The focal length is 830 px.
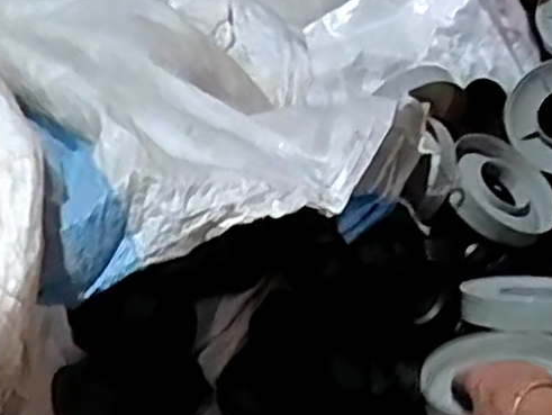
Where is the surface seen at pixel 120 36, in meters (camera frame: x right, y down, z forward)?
(-0.171, -0.188, 0.903)

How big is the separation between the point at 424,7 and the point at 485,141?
0.35 m

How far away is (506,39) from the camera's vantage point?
4.338ft

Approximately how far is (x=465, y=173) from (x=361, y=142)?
31.4 centimetres

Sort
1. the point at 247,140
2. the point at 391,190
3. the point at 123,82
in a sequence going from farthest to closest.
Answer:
the point at 391,190, the point at 123,82, the point at 247,140

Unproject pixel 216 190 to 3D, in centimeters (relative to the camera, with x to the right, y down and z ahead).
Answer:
(-4.6, -1.3, 63.8)

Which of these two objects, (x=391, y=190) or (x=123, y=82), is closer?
(x=123, y=82)

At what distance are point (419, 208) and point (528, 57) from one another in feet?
1.37

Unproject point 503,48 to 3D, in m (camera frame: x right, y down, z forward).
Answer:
(0.361, -0.252, 1.321)

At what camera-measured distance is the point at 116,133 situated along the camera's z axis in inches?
25.63

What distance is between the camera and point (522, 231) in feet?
3.48

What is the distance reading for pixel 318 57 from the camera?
4.167 ft

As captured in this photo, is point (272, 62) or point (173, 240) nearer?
point (173, 240)

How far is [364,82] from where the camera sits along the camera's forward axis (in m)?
1.28

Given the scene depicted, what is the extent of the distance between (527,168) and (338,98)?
0.939 ft

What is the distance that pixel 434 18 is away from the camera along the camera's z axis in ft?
4.44

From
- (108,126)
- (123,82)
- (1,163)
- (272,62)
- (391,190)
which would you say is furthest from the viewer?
(272,62)

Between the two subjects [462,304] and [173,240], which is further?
[462,304]

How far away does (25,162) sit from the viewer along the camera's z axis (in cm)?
57.7

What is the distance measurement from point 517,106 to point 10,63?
27.11 inches

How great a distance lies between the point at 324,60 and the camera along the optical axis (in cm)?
127.6

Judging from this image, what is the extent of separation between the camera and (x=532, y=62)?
4.128 ft

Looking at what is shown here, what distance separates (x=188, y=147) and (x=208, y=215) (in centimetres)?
18.7
